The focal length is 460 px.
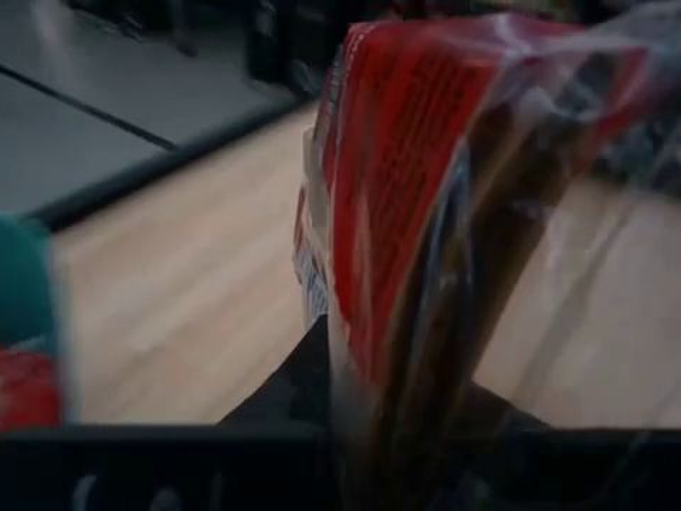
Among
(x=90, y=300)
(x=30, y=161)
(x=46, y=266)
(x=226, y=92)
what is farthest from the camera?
(x=226, y=92)

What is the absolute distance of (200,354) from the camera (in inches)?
10.64

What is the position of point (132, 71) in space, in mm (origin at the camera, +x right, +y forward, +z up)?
(-1367, 2936, 1206)

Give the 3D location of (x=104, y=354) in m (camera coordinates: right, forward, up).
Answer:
(-0.138, 0.259, -0.058)

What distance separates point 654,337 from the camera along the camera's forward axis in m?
0.357

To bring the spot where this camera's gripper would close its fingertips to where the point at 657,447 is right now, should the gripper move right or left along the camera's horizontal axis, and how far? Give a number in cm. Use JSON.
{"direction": "right", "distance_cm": 2.1}

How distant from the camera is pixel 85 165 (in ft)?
6.867

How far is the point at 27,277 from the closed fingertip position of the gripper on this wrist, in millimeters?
191

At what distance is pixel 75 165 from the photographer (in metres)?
2.085

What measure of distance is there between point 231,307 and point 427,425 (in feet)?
0.827

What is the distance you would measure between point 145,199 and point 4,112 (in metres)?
2.728

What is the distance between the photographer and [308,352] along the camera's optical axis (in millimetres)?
82

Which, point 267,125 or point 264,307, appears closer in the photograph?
point 264,307

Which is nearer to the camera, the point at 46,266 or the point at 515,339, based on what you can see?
the point at 46,266

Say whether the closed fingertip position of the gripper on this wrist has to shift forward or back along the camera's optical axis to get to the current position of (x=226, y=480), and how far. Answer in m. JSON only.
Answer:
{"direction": "back", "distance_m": 0.075}

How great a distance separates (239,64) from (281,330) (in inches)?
128.62

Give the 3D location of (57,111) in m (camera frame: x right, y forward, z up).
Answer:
(-1.575, 2.457, 0.801)

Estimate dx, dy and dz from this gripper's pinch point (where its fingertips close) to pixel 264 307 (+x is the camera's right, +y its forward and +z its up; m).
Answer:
(-0.055, 0.197, -0.015)

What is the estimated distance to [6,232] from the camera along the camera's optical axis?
20.6cm

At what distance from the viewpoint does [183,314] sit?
11.50 inches

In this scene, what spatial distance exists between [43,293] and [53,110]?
9.219 feet

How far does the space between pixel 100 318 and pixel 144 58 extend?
3401 mm

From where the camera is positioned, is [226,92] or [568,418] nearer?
[568,418]

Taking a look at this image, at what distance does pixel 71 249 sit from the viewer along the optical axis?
1.052ft

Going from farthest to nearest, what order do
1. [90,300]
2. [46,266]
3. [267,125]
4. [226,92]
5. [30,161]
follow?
[226,92] → [30,161] → [267,125] → [90,300] → [46,266]

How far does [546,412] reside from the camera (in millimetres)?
292

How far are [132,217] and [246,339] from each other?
0.154 metres
